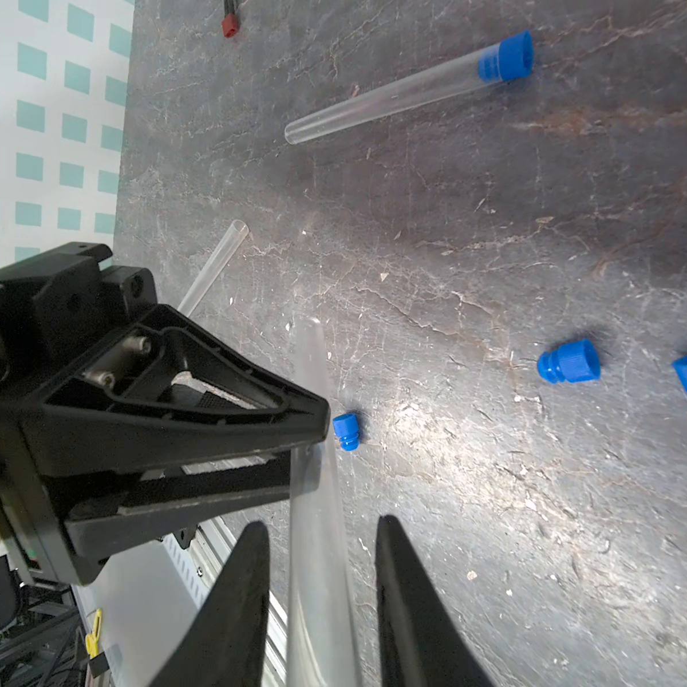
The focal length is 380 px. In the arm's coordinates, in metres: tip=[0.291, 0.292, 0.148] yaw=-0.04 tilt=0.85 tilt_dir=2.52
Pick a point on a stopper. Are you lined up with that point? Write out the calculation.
Stopper: pixel (505, 56)
Where the gripper would land if lowered vertically: (505, 433)
Offset right in the image ≈ 0.001 m
Offset up in the image ≈ 0.164 m
Image right, in the arm's axes = (cos(yaw), sin(yaw)) = (cos(-0.04), sin(-0.04)) = (0.999, -0.040)
Image up, in the arm's axes = (-sin(yaw), cos(yaw)) = (0.040, 0.999)
Move = offset right × image right + offset up × image up = 0.001 × (0.999, -0.040) + 0.164 × (0.040, 0.999) = (0.008, 0.164) m
Target = tip + move = (0.291, 0.292) + (0.008, 0.164) = (0.299, 0.456) m
Length of the move = √(0.008² + 0.164²) = 0.164 m
Lined up (within 0.02 m)? 0.164 ≥ 0.02, so no
